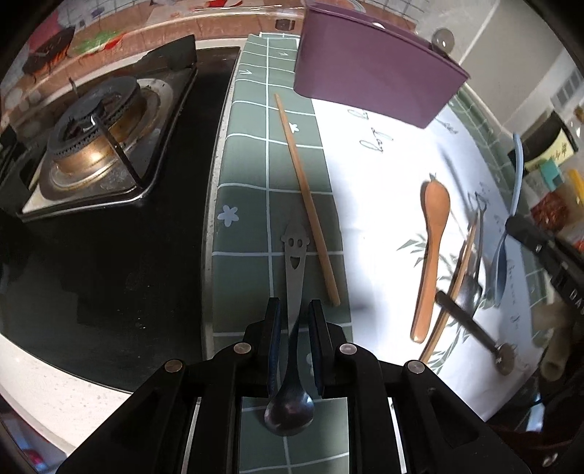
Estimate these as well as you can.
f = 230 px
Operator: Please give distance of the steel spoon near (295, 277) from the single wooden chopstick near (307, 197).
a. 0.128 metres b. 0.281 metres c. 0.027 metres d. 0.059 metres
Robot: d.
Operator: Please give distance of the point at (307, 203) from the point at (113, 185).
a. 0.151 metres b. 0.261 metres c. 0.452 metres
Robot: a.
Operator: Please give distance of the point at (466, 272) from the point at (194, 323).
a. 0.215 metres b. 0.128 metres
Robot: a.
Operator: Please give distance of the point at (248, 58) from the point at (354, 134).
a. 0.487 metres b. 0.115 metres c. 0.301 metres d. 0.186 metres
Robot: d.
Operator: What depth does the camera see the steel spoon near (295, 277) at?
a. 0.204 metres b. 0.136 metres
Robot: b.
